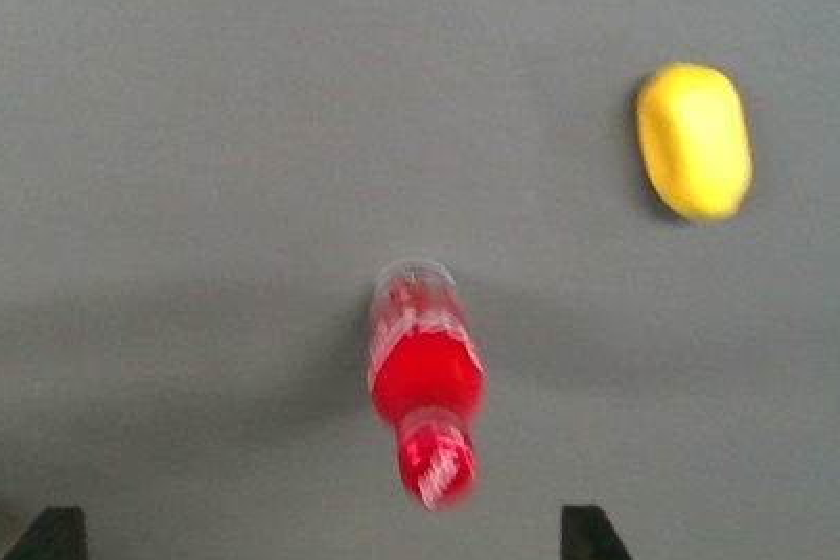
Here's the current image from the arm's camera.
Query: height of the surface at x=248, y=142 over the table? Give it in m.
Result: 0.000 meters
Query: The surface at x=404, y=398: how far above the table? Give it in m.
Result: 0.141 meters
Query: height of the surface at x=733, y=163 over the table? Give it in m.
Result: 0.033 meters
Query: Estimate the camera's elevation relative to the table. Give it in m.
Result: 0.440 meters
